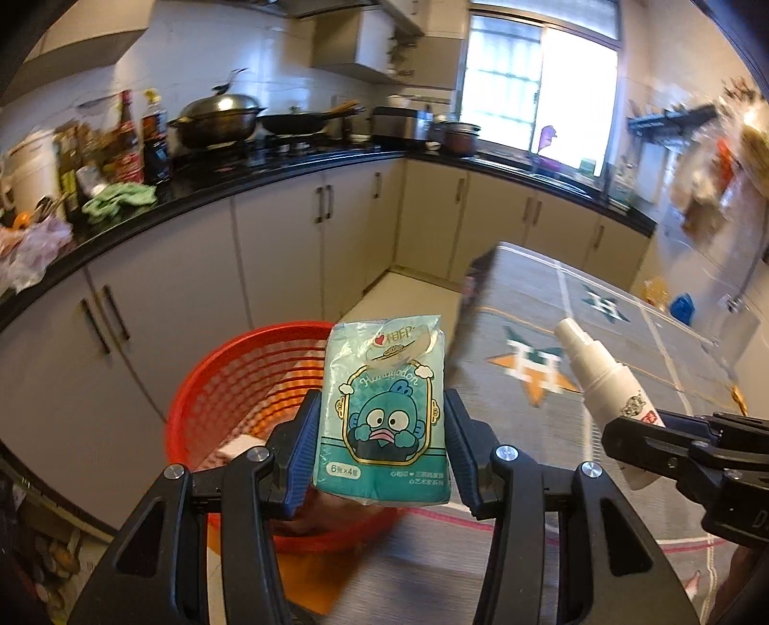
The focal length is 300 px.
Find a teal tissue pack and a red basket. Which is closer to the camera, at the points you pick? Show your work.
Teal tissue pack: pixel (385, 414), depth ≈ 10.7 cm
Red basket: pixel (231, 385), depth ≈ 25.1 cm
Compare the depths: 10.7 < 25.1
Answer: teal tissue pack
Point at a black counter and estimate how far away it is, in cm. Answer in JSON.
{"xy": [289, 164], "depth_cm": 74.5}
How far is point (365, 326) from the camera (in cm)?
13.1
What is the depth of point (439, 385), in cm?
11.1
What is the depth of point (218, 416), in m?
0.234
